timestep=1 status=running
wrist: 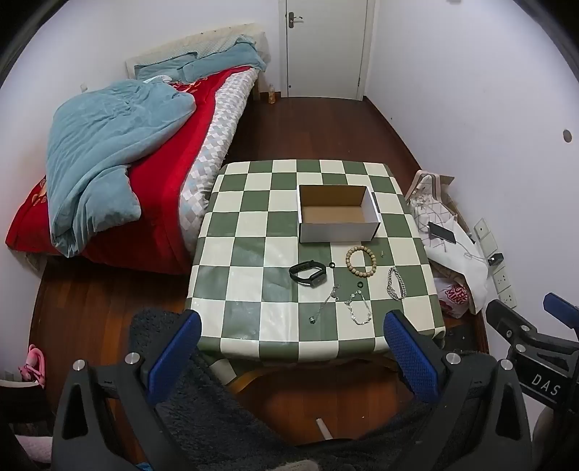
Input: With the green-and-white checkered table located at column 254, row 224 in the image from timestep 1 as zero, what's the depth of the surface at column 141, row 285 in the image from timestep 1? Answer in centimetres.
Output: 35.0 cm
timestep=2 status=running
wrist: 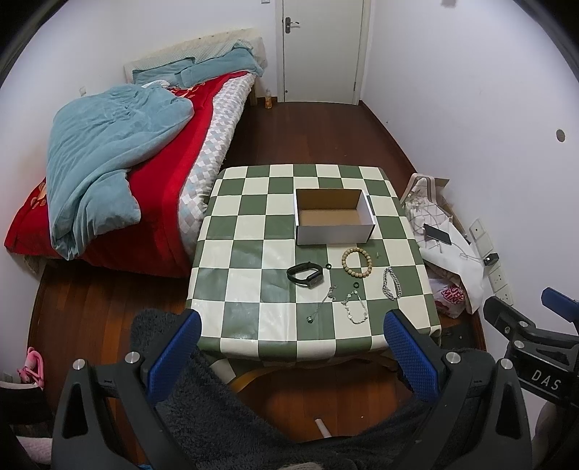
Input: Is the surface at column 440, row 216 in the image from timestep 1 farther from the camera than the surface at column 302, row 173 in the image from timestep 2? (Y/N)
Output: Y
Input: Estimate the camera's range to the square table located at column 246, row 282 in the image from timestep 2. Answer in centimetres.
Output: 47.1 cm
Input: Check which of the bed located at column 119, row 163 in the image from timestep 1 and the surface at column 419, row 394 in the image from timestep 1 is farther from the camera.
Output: The bed located at column 119, row 163 in the image from timestep 1
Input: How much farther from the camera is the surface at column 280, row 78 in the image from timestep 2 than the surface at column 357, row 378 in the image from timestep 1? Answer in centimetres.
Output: 117.3 cm
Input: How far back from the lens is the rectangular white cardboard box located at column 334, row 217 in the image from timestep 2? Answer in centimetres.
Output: 57.5 cm
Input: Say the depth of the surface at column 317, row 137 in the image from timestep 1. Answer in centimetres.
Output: 156.7 cm
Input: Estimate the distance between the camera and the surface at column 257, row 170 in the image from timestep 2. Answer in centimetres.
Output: 68.8 cm
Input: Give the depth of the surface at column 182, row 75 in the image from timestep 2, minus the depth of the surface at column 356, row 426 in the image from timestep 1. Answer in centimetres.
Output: 83.4 cm
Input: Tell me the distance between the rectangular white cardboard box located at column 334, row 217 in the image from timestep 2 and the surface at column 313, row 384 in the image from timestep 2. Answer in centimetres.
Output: 59.7 cm
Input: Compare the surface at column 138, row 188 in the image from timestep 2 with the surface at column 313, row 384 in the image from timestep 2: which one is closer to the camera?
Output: The surface at column 138, row 188 in the image from timestep 2
